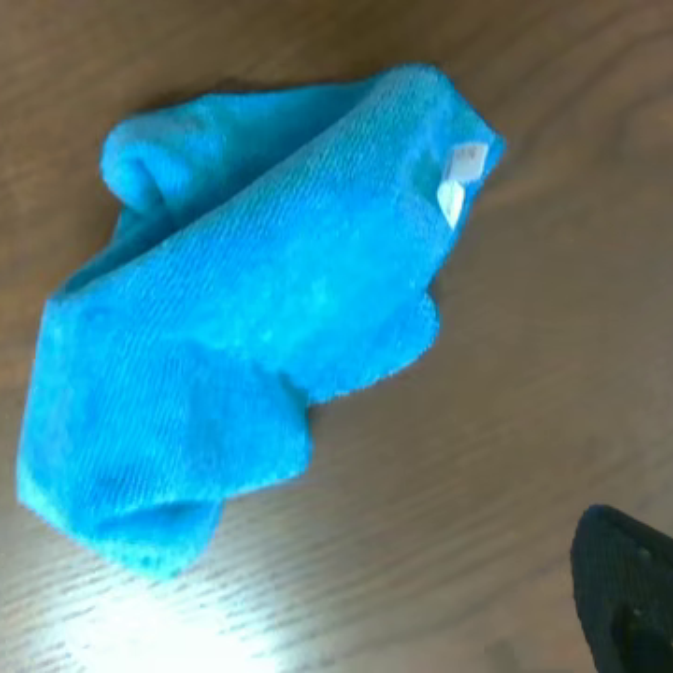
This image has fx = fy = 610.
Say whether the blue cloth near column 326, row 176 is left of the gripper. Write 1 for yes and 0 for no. 0
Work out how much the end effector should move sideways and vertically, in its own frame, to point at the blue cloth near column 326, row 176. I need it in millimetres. 18 right and 35 up
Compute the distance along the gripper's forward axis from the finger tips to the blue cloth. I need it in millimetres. 133
